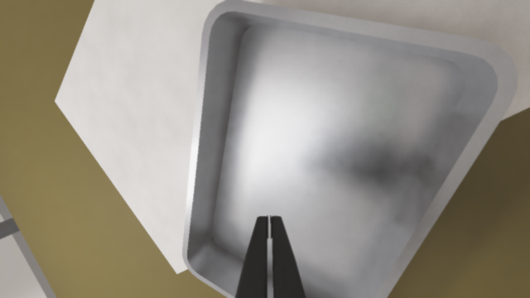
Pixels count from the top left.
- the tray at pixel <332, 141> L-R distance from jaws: Right 45 mm.
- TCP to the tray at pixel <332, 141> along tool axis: 33 mm.
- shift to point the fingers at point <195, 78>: Left 64 mm and up 77 mm.
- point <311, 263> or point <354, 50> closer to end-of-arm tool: Point <311, 263>.
